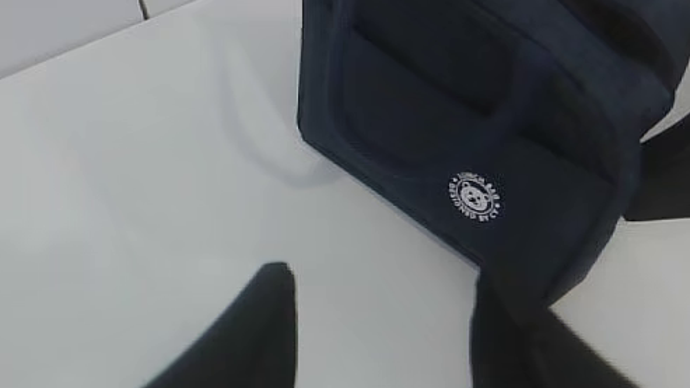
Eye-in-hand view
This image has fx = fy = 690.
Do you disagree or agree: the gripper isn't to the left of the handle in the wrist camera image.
disagree
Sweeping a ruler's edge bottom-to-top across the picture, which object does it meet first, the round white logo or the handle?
the round white logo
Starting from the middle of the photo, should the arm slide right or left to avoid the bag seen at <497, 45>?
left
